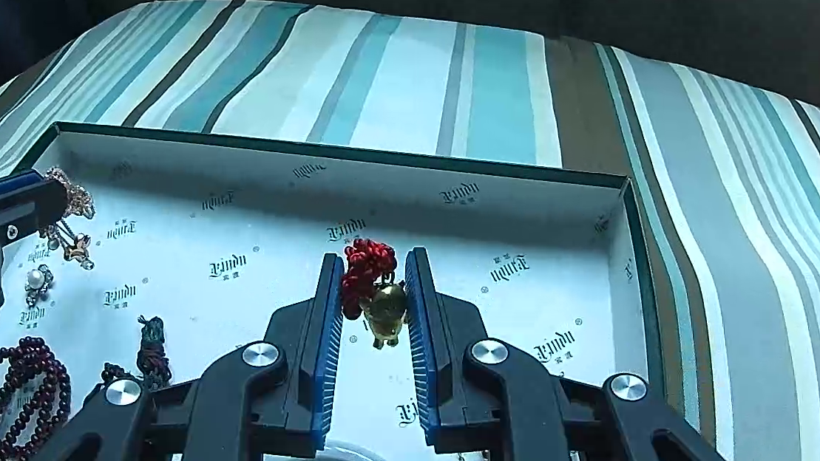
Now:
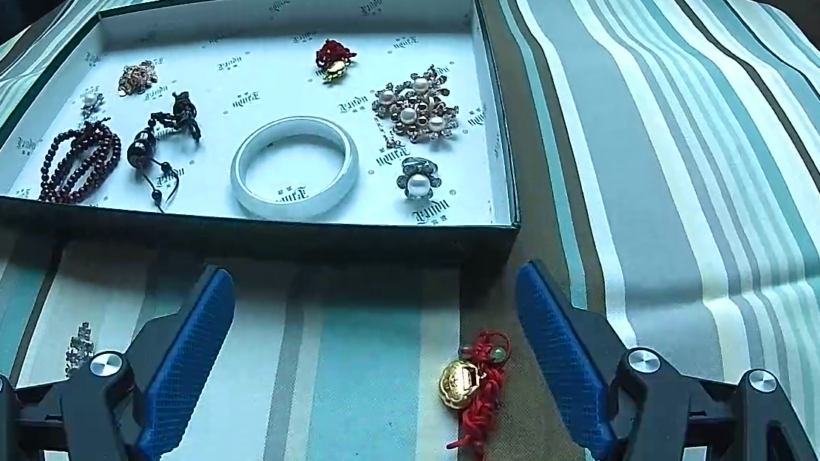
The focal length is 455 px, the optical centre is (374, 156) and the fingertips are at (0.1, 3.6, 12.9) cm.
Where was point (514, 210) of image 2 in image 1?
out of view
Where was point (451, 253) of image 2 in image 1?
out of view
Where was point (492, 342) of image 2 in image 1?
out of view
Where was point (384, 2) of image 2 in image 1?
[481, 190]
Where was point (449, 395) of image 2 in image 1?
out of view
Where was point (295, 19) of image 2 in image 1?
[333, 190]
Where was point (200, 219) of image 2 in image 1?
out of view
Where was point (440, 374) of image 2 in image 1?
out of view
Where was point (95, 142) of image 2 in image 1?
[37, 375]
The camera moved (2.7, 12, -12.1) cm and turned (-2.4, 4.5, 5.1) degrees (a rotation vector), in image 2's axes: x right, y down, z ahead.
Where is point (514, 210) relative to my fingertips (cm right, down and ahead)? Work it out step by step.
Same point in image 1: out of view, so can't triangulate
Depth by eye ≈ 17.7 cm
Right of the camera ≈ 5.7 cm
Down from the camera ≈ 2.2 cm
From the fingertips = (right, down, depth) - fingertips = (5.7, 2.2, 17.7) - (0.1, 3.6, 12.9) = (5.6, -1.4, 4.8) cm
Between the fingers? no
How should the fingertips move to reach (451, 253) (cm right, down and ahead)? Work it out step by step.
Same point in image 1: out of view, so can't triangulate
Depth by eye ≈ 19.0 cm
Right of the camera ≈ 3.3 cm
Down from the camera ≈ 4.2 cm
From the fingertips = (right, down, depth) - fingertips = (3.3, 4.2, 19.0) - (0.1, 3.6, 12.9) = (3.2, 0.6, 6.1) cm
Between the fingers? no
